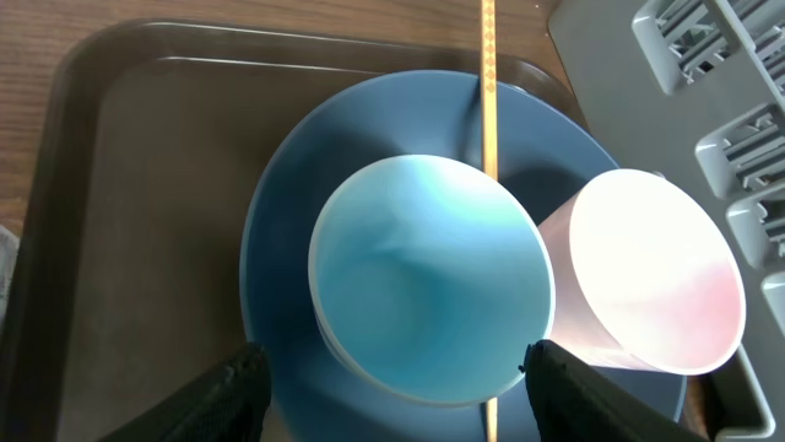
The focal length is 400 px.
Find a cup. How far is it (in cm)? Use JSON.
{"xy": [653, 307], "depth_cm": 16.1}
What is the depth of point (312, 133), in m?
0.17
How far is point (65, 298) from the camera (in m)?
0.16
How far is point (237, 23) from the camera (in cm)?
22.8
